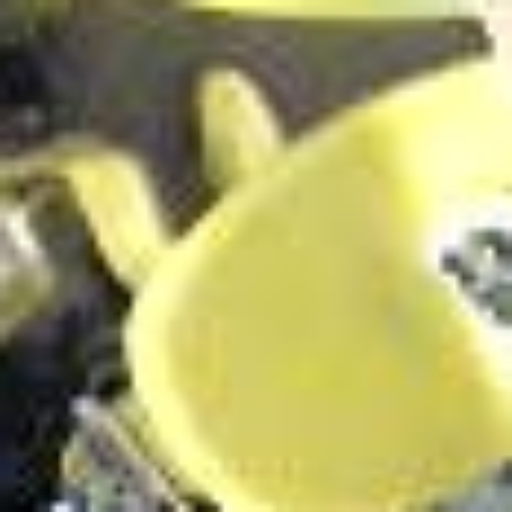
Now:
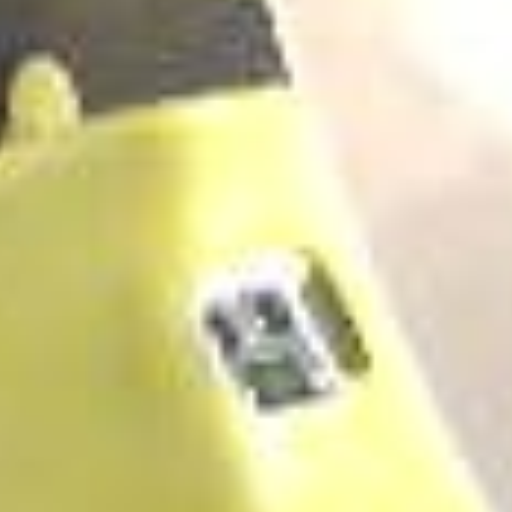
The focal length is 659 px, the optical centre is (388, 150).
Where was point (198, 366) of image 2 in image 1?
[445, 301]
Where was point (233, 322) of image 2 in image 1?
[466, 259]
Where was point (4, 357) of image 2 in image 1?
[297, 324]
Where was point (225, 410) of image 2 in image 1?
[472, 333]
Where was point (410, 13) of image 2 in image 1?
out of view
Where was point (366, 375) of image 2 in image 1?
out of view
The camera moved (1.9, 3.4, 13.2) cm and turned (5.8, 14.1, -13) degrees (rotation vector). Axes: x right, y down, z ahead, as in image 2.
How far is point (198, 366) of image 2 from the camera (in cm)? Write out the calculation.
In image 1: (445, 301)
Lens distortion: too large to triangulate
Depth ≈ 67.2 cm
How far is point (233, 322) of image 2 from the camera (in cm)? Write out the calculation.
In image 1: (466, 259)
Lens distortion: too large to triangulate
Depth ≈ 62.4 cm
